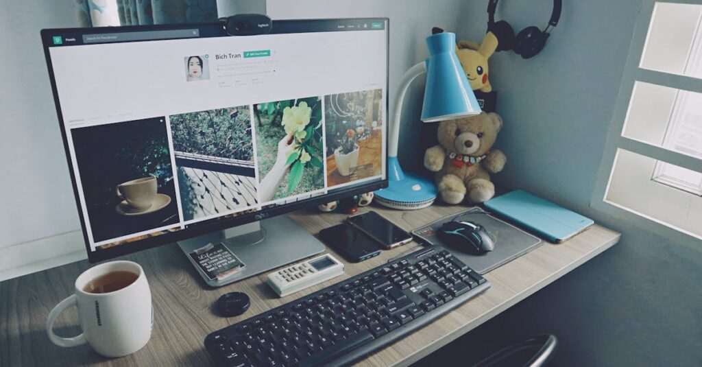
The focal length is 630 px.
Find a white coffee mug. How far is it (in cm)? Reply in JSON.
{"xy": [110, 313], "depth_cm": 77.8}
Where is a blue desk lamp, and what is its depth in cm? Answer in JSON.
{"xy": [434, 109], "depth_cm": 101.9}
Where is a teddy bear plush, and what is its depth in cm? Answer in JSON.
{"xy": [466, 158], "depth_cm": 125.9}
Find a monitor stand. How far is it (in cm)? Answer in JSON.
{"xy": [258, 246], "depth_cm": 103.9}
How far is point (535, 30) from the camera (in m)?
1.195
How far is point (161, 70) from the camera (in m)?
0.867
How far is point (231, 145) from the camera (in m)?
0.942
